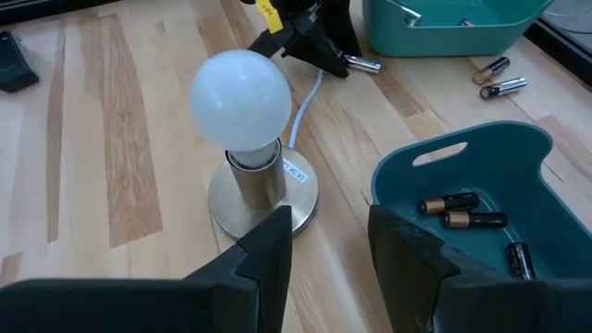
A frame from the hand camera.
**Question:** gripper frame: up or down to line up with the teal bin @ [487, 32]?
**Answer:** It's up.

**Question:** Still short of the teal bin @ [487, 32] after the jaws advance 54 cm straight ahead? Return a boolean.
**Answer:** False

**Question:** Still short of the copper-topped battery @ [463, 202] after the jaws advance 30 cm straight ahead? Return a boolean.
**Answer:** False

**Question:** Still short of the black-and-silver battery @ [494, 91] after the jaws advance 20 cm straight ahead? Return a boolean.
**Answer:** True

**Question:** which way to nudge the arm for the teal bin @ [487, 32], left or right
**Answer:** Right, I think.

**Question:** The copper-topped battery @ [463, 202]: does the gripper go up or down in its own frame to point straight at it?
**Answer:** It's down.

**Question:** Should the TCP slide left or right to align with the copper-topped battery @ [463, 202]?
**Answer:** Hmm, right.

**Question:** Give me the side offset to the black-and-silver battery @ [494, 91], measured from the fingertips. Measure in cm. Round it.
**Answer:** 20 cm right, roughly.

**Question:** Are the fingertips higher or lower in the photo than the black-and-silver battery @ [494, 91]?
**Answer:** In the photo, the fingertips appear lower than the black-and-silver battery @ [494, 91].

